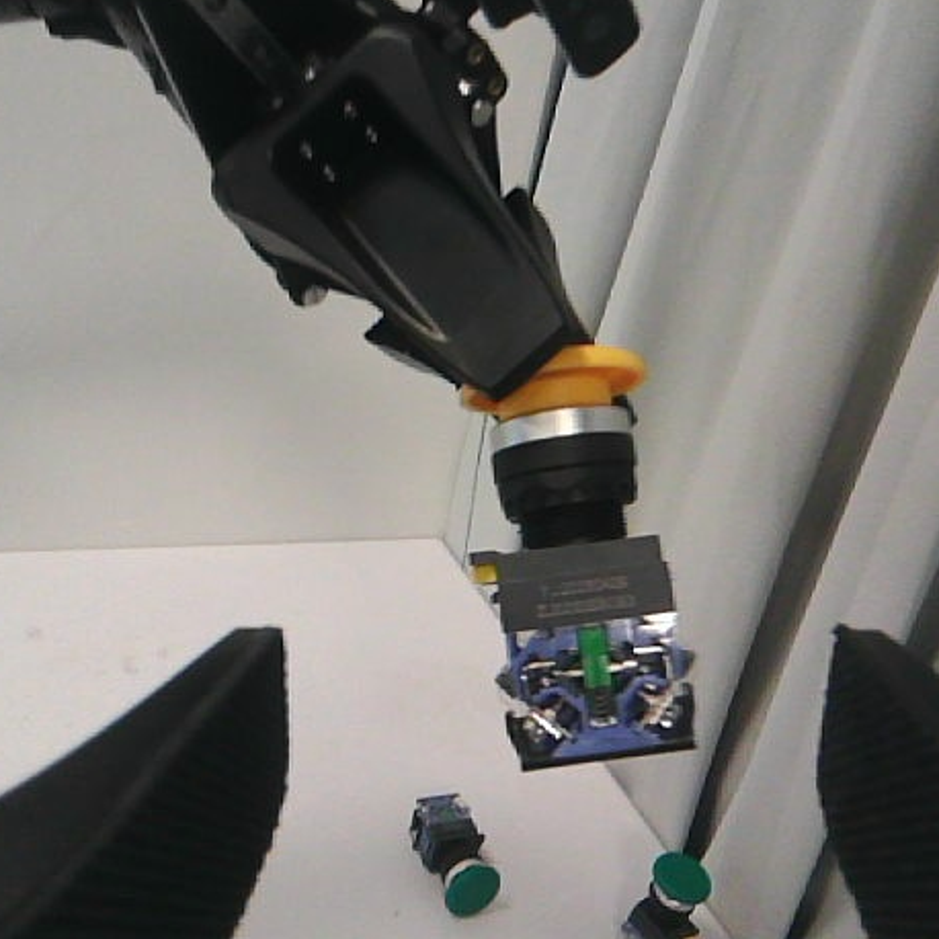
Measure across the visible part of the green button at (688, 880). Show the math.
Real size: about 3.8 cm
Endpoints: (654, 869), (711, 888)
Size in pixels = sqrt((711 - 654)^2 + (888 - 869)^2) = 60 px
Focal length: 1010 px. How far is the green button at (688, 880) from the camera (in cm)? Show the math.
Distance from the camera = focal length * real size / size in pixels = 1010 * 3.8 / 60 = 64.0 cm
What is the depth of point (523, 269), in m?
0.186
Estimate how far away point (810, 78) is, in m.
0.630
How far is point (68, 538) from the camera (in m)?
0.881
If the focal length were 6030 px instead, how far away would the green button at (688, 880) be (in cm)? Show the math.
Distance from the camera = focal length * real size / size in pixels = 6030 * 3.8 / 60 = 381.9 cm
